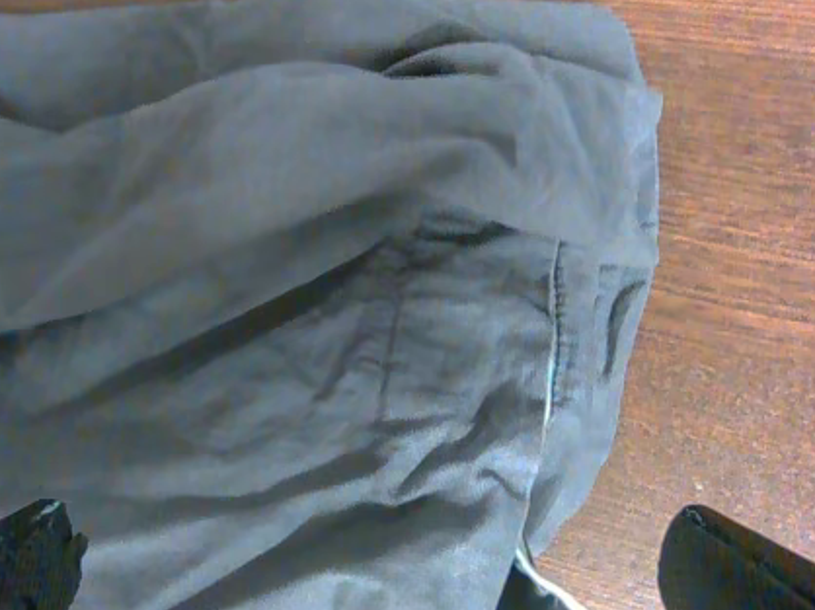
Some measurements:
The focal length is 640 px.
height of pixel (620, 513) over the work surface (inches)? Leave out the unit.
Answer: 0.0
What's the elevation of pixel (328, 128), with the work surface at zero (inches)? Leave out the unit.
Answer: 1.0
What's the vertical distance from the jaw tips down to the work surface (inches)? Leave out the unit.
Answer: 5.5
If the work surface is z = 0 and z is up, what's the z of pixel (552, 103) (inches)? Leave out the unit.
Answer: 0.8
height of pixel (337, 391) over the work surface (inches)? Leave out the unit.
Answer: 0.7
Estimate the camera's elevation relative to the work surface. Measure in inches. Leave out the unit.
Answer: 9.3
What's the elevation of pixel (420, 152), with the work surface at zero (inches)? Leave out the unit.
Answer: 0.9
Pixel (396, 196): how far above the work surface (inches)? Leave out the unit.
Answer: 0.7
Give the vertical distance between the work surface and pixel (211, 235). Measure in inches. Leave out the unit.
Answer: 0.8
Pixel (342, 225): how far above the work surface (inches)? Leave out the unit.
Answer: 0.7
